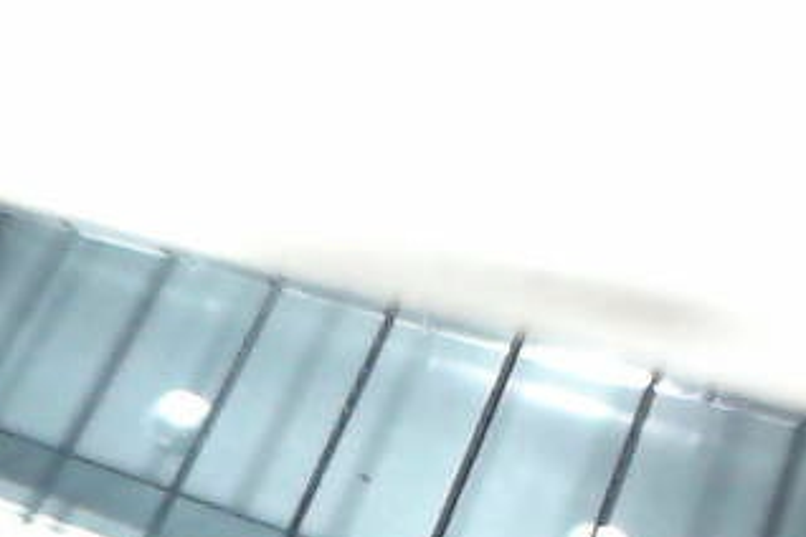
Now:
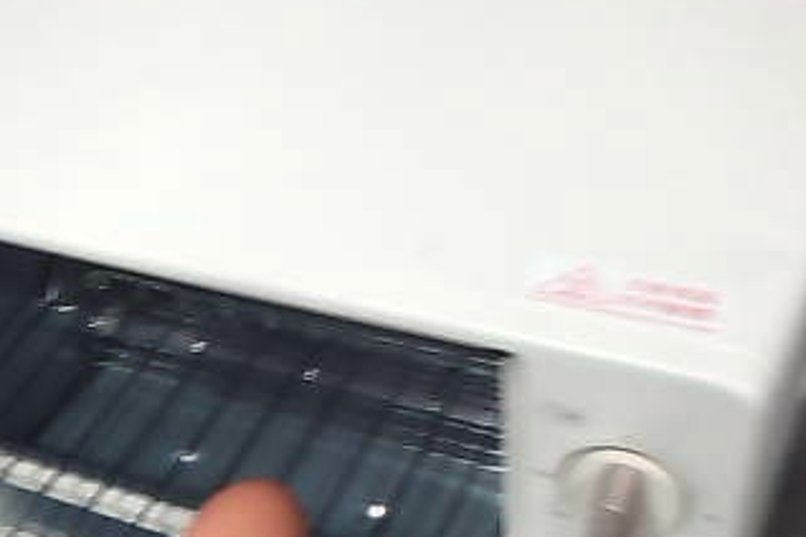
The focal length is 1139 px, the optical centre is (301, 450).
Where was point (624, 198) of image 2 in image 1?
out of view
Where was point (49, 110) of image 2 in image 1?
out of view
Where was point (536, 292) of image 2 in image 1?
out of view
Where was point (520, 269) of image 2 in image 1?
out of view
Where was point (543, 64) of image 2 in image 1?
out of view
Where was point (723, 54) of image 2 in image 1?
out of view
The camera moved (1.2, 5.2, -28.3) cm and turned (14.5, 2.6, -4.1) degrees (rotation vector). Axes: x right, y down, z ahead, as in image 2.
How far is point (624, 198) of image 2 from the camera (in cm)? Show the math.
Match in image 1: out of view, so can't triangulate
Depth by eye ≈ 33.7 cm
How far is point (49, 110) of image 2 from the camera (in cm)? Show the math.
Match in image 1: out of view, so can't triangulate
Depth by eye ≈ 41.6 cm
